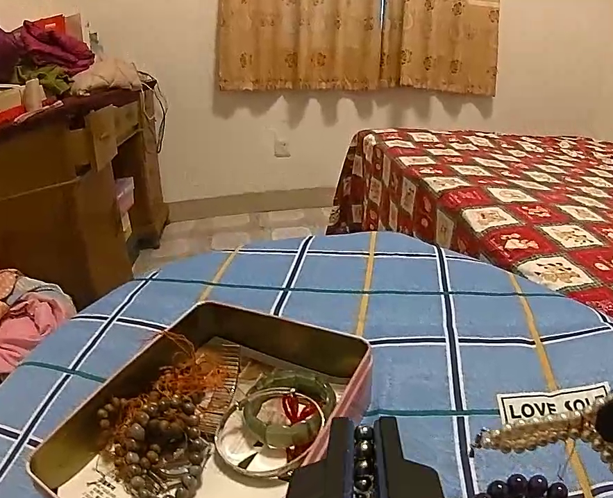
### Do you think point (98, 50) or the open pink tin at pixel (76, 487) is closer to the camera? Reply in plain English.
Looking at point (98, 50) and the open pink tin at pixel (76, 487), what sits nearer the lens is the open pink tin at pixel (76, 487).

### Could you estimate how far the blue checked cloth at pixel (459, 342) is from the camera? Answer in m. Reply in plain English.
The blue checked cloth at pixel (459, 342) lies at roughly 0.336 m from the camera.

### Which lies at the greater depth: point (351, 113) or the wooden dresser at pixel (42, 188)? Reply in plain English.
Of point (351, 113) and the wooden dresser at pixel (42, 188), the one sitting further away is point (351, 113).

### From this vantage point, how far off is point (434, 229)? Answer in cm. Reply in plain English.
The camera sees point (434, 229) at a depth of 81.0 cm.

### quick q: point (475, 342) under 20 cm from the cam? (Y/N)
N.

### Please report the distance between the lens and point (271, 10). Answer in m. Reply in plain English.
Point (271, 10) sits 1.883 m from the camera.

